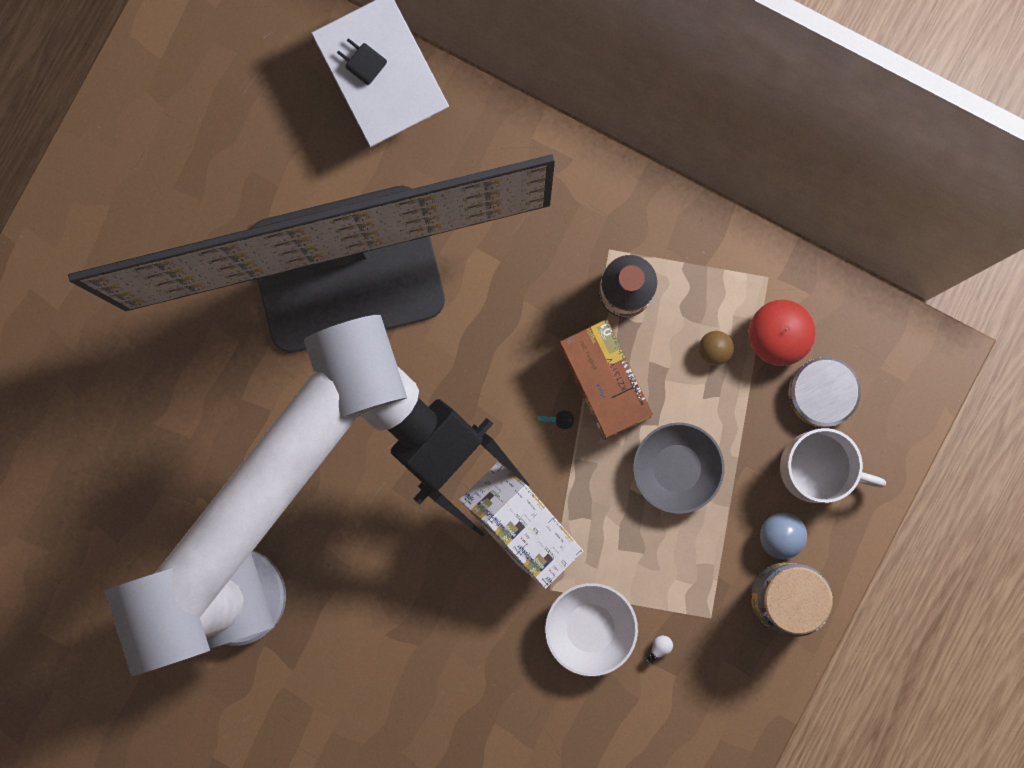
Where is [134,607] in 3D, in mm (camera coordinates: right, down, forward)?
(-402, 238, 2285)

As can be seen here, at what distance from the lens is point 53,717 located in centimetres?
262.2

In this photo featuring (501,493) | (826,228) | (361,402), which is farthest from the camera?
(826,228)

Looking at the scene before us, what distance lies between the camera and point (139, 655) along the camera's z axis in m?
2.29

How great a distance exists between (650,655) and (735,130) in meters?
0.84

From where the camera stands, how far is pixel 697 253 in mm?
2657

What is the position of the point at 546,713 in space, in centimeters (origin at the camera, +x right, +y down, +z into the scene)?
(4.2, 40.3, 262.1)

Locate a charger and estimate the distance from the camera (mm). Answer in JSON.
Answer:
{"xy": [364, 62], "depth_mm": 2571}

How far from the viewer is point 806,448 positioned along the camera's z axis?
8.652ft

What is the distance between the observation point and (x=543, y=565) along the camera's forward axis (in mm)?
2536

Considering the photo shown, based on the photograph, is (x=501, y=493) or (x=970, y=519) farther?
(x=970, y=519)

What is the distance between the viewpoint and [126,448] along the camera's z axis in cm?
264.3

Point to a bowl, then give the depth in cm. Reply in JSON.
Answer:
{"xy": [591, 629], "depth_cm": 262.3}

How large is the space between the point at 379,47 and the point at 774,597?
2.657 ft

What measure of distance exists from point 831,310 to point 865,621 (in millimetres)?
998

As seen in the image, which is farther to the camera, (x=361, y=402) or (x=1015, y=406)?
(x=1015, y=406)

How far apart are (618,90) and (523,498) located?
0.93 m

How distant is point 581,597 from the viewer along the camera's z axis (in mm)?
2617

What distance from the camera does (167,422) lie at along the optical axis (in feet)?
8.68
